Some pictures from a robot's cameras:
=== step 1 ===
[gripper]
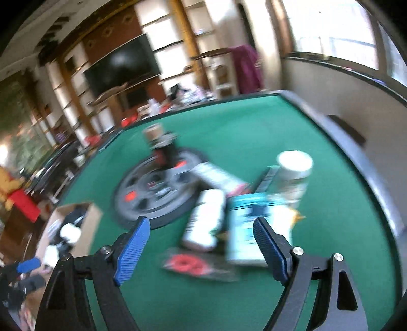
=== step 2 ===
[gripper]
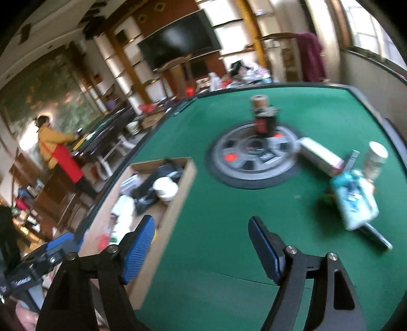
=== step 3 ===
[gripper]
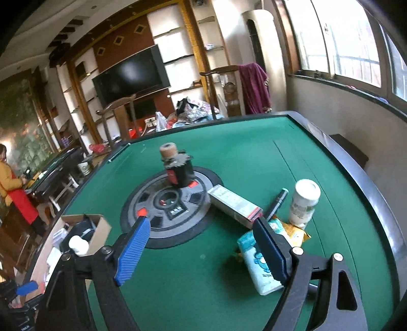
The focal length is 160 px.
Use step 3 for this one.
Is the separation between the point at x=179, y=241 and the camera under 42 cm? yes
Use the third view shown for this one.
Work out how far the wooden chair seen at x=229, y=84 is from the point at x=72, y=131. Estimated: 313.3 cm.
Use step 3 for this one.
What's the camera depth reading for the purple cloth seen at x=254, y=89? The purple cloth seen at x=254, y=89 sits about 97.0 cm away.
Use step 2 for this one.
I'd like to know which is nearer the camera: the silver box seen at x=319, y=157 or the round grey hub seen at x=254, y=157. The silver box is in front.
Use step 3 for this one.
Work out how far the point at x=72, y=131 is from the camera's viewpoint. The camera is 230.5 cm from the point at x=72, y=131.
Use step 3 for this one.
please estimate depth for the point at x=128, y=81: I'd estimate 177.3 cm.
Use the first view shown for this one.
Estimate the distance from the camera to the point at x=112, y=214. Estimated at 27.4 cm.
